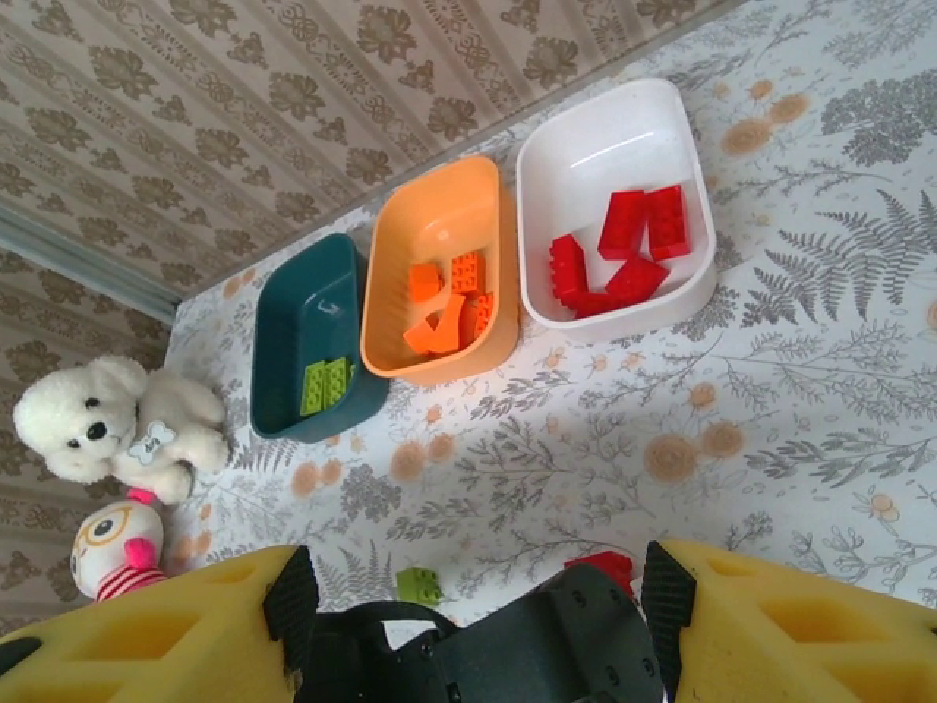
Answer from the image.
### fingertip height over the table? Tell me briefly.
The tips are 36.3 centimetres up.

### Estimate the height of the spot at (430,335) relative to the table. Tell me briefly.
Its height is 2.7 centimetres.

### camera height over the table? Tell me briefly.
It's 44.8 centimetres up.

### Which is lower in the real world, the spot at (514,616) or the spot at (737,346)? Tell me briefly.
It's the spot at (737,346).

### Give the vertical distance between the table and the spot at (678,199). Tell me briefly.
It's 2.6 centimetres up.

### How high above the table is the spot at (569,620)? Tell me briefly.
It's 24.5 centimetres up.

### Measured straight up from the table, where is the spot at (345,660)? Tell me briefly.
Its height is 27.1 centimetres.

